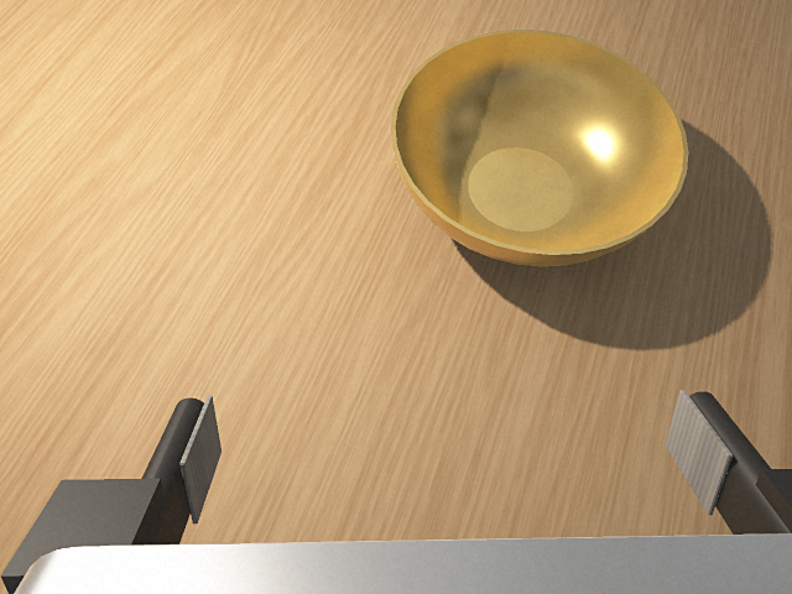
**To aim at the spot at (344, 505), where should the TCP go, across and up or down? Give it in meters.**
Left: 0.038 m / down: 0.179 m

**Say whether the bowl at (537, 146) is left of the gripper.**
No

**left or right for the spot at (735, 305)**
Right

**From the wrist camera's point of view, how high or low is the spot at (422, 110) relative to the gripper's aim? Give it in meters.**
Up: 0.004 m

